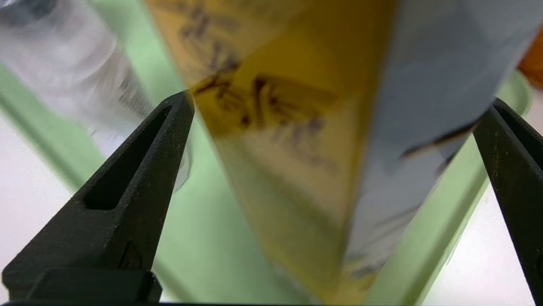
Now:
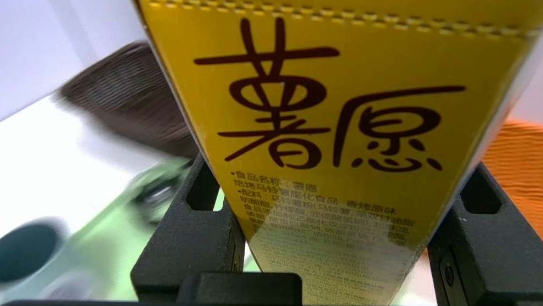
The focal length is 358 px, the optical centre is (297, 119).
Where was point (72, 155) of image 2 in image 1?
out of view
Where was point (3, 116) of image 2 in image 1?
out of view
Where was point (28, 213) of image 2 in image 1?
out of view
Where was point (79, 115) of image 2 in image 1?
out of view
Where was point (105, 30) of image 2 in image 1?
out of view
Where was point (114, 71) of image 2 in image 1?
out of view
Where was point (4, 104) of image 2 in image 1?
out of view
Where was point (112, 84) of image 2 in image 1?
out of view
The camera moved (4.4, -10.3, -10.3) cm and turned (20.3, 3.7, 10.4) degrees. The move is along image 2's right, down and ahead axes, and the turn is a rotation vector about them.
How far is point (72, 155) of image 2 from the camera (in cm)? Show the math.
Match in image 1: out of view, so can't triangulate
Depth ≈ 60.6 cm
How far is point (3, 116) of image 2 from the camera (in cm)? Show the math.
Match in image 1: out of view, so can't triangulate
Depth ≈ 72.4 cm
